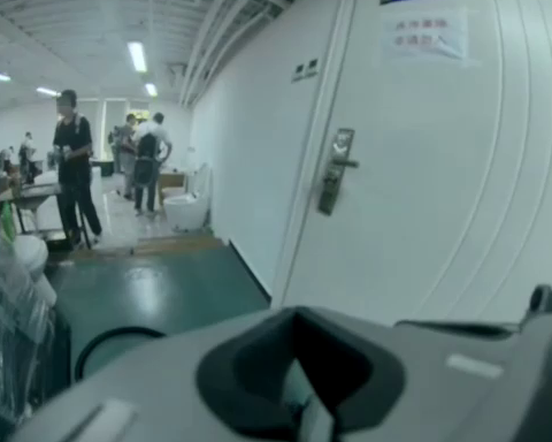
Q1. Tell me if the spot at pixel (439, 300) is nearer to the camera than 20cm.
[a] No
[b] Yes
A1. [a]

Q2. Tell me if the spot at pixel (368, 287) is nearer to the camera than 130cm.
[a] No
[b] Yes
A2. [b]

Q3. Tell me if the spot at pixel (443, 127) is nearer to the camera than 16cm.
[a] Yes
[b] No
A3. [b]

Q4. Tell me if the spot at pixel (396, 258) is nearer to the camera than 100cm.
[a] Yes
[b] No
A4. [a]

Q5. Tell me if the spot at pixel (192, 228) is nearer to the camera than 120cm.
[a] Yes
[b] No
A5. [b]

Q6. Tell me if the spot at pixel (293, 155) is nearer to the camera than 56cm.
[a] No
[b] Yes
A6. [a]

